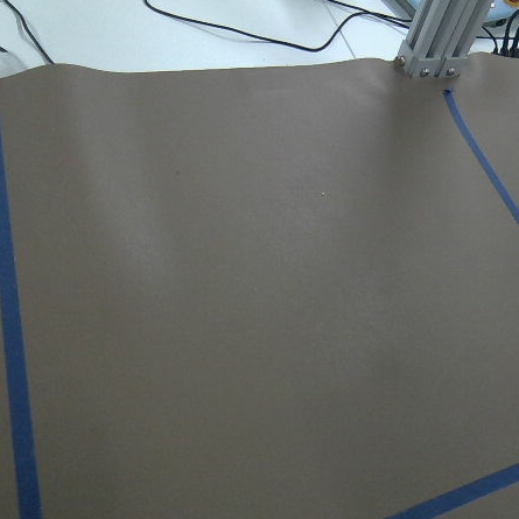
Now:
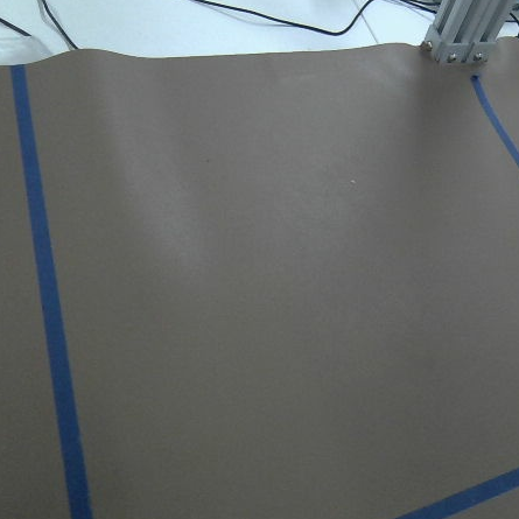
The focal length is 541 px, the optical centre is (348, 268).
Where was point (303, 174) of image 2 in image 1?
[273, 186]
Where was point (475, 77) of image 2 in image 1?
[447, 92]
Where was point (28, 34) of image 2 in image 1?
[5, 50]
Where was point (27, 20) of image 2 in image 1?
[5, 37]
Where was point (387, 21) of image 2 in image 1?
[366, 38]
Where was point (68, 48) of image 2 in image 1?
[44, 63]
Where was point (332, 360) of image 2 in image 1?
[298, 371]
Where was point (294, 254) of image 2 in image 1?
[262, 265]
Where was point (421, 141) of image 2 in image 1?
[392, 154]
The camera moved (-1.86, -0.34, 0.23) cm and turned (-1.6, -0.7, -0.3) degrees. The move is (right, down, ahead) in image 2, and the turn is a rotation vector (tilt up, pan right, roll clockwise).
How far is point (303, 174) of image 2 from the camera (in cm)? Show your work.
Same point in image 1: (273, 186)
Lens distortion: small
With the camera's turn undone = (273, 186) rotated by (1.6, 0.7, 0.3) degrees = (280, 170)
Parallax in x = 280 - 303 = -23 px
Pixels from centre = 280 - 348 = -68 px
Depth = (focal length × move right - pixels from centre × move ahead) / parallax = (541 × (-1.86) - (-68) × 0.23) / (-23) = (-1006.26 - (-15.64)) / (-23) = -990.62 / (-23) = 43.1 cm
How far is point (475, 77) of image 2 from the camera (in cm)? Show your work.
Same point in image 1: (447, 92)
Lens distortion: small
With the camera's turn undone = (447, 92) rotated by (1.6, 0.7, 0.3) degrees = (456, 75)
Parallax in x = 456 - 475 = -19 px
Pixels from centre = 456 - 348 = 108 px
Depth = (focal length × move right - pixels from centre × move ahead) / parallax = (541 × (-1.86) - 108 × 0.23) / (-19) = (-1006.26 - 24.84) / (-19) = -1031.1 / (-19) = 54.3 cm
